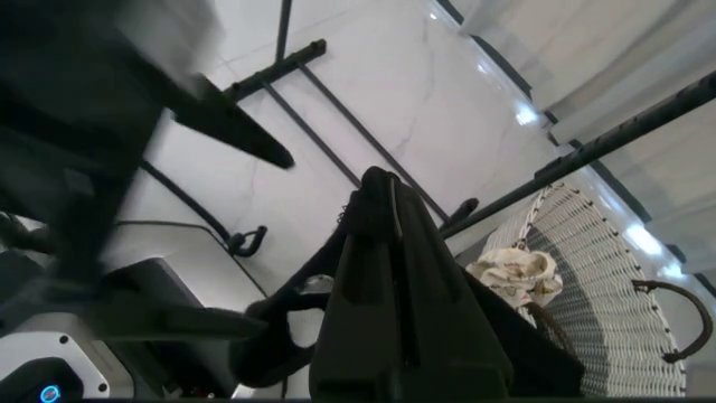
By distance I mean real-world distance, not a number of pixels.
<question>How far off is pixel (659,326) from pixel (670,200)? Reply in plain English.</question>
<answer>It comes to 0.88 meters.</answer>
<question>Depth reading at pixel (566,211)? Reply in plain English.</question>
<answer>Maybe 0.76 meters.</answer>
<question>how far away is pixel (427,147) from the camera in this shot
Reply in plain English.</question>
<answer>That's 1.21 meters.</answer>
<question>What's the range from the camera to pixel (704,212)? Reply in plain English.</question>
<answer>I'd estimate 1.21 meters.</answer>
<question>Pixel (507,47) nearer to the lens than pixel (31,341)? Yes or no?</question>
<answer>No</answer>
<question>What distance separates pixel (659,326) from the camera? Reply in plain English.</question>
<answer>The depth is 0.66 meters.</answer>
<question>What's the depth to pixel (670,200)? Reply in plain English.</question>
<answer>Depth: 1.28 meters.</answer>
